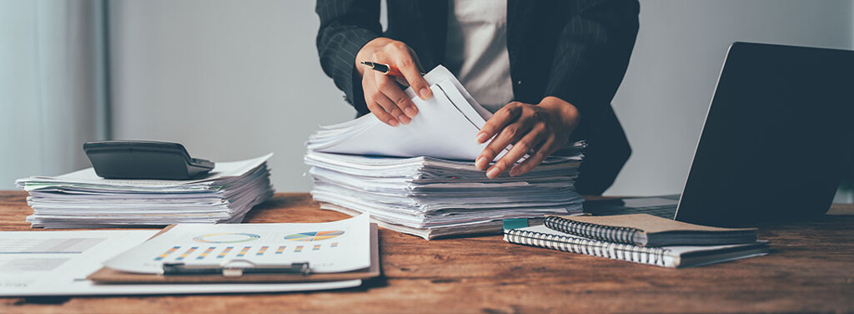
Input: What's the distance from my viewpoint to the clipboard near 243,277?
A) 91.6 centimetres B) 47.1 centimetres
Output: B
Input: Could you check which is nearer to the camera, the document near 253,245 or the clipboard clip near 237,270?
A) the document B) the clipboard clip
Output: B
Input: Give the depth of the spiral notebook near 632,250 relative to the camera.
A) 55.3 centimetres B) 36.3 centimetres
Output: A
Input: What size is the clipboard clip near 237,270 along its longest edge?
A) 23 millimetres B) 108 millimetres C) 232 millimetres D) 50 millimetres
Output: B
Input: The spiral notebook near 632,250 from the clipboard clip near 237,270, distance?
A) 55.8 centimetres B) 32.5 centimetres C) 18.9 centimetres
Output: B
